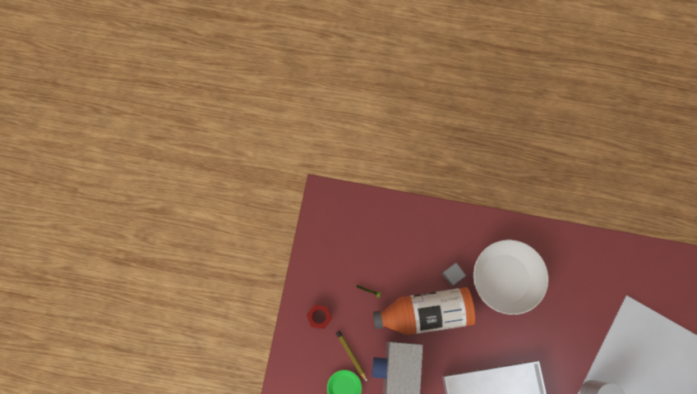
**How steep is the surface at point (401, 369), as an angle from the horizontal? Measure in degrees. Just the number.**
0

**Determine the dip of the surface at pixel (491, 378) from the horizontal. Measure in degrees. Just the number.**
0

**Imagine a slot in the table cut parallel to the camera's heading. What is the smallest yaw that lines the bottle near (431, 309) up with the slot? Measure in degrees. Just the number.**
83

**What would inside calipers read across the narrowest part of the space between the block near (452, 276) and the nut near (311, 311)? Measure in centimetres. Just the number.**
21.1

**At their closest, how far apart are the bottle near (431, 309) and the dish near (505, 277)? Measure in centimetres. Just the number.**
1.4

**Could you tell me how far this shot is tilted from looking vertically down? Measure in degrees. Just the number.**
13

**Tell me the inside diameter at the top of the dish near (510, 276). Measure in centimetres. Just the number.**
12.5

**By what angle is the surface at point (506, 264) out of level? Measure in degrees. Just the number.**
0

